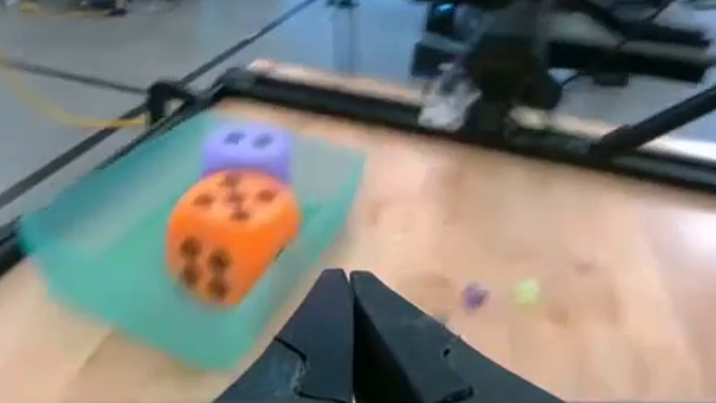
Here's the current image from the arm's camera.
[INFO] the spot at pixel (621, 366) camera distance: 16.8 inches
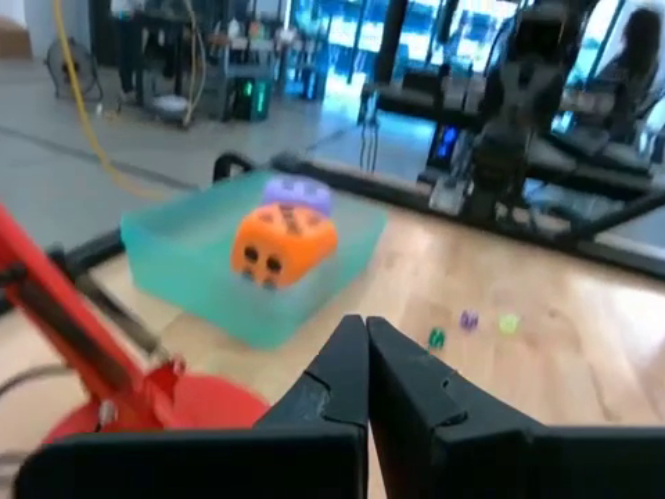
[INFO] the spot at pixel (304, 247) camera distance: 15.7 inches
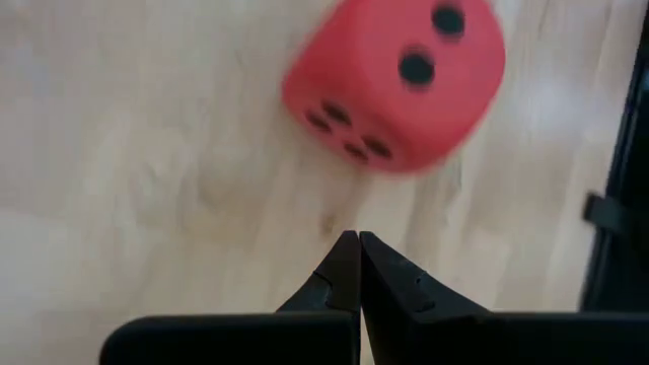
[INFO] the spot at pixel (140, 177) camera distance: 6.6 inches
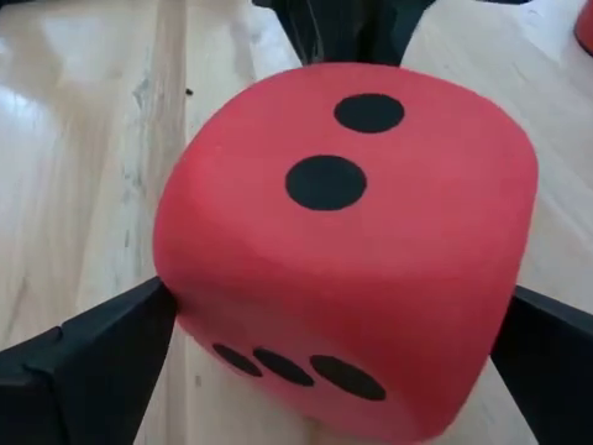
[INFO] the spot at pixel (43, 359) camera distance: 2.4 inches
